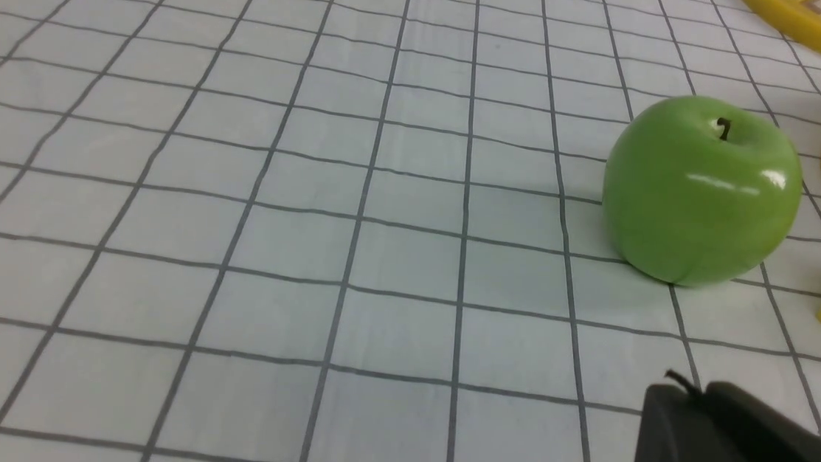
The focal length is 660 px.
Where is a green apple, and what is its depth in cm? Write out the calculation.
Position in the image: (701, 190)
Opposite edges: (609, 158), (789, 229)
Apparent size = √((789 - 609)² + (229 - 158)²) = 193 px
Actual size ≈ 7.7 cm
Depth = focal length × actual size / apparent size = 660 × 7.7 / 193 = 26.3 cm
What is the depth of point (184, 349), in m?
0.239
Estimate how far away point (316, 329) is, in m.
0.253
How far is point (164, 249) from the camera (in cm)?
27.0
